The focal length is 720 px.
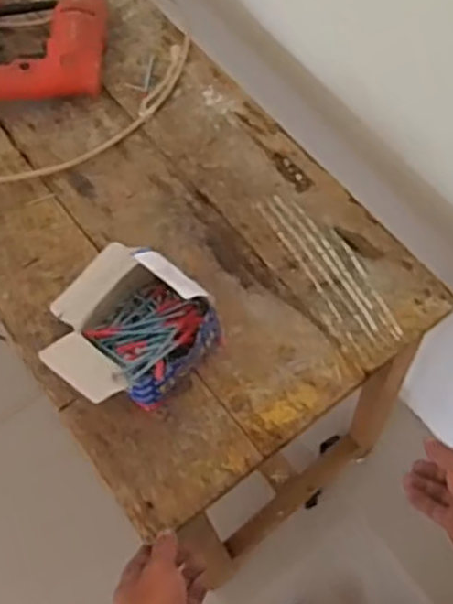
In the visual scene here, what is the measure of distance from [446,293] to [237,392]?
0.270 meters

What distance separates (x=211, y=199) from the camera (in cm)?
90.9

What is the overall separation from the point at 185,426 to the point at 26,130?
0.474 meters

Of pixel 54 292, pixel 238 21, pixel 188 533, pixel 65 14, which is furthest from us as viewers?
pixel 238 21

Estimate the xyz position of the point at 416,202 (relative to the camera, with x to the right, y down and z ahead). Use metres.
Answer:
(0.269, -0.140, 1.001)

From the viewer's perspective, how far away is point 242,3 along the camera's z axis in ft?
3.678

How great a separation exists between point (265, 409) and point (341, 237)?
238 mm

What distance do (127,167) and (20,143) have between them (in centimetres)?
15.5

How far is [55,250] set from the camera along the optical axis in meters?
0.899

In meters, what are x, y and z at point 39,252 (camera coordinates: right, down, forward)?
(-0.229, -0.062, 0.899)

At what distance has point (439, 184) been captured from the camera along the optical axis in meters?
0.943

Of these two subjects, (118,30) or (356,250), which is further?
(118,30)

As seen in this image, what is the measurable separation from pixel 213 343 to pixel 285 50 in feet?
1.692

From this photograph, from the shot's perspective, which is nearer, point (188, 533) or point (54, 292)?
point (188, 533)

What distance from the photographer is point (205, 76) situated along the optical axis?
3.272 feet

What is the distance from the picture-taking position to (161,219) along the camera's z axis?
2.957ft

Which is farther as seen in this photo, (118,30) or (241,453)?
(118,30)

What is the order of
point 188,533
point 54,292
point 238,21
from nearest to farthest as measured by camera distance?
1. point 188,533
2. point 54,292
3. point 238,21

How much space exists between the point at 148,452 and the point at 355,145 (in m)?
0.554

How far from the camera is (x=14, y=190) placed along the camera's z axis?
935 millimetres

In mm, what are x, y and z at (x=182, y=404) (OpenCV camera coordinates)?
(-47, 111, 797)

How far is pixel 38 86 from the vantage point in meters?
0.962

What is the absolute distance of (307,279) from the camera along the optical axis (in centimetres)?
85.5
